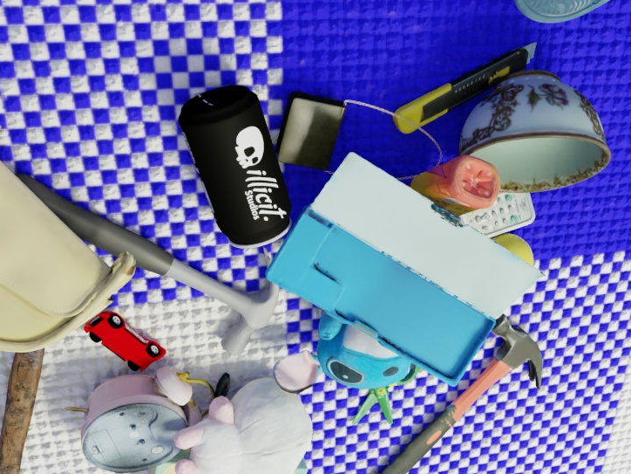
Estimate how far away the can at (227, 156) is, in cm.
80.0
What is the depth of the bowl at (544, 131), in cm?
85.1
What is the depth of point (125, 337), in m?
0.878
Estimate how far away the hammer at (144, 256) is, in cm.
84.7
